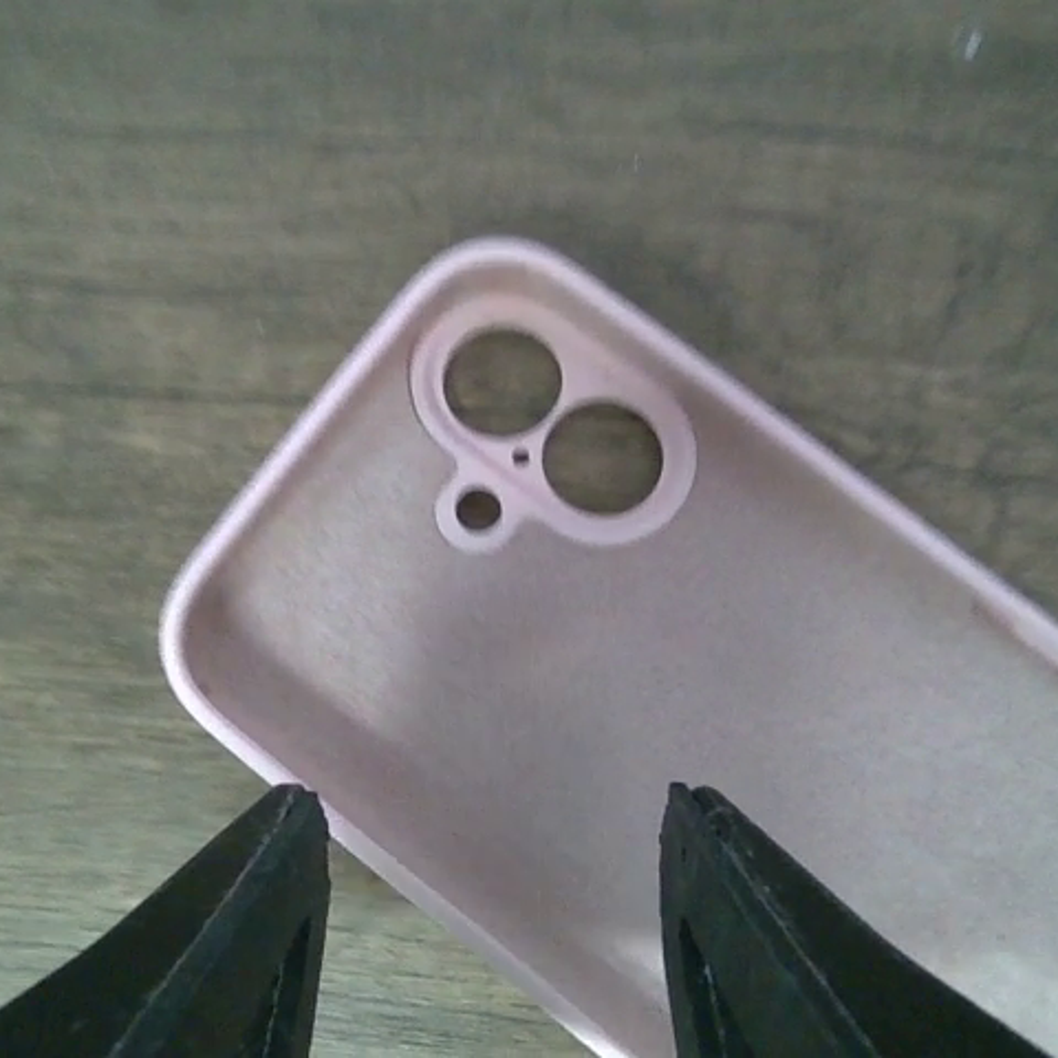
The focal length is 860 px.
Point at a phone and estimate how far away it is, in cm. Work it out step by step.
Position in the image: (419, 627)
Edge pixels: (538, 1000), (904, 511)
Span in the image = √((904 - 538)² + (1000 - 511)²) = 611 px
Actual span ≈ 8.0 cm
Distance = focal length × actual span / span in the image = 860 × 8.0 / 611 = 11.3 cm
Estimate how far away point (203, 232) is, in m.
0.126
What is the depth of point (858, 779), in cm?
11.2
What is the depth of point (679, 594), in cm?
11.5
